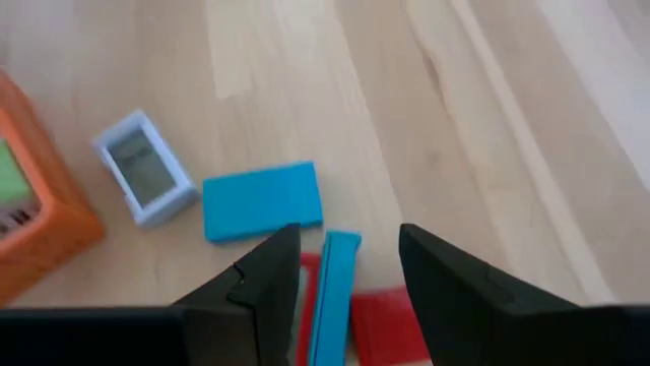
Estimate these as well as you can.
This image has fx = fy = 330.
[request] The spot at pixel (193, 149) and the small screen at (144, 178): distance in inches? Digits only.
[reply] 1.3
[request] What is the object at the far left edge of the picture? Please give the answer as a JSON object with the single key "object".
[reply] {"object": "orange container"}
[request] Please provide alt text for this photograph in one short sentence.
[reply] A black gripper is positioned above a wooden surface holding several small, colourful objects.
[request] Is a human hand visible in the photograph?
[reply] No, none is visible.
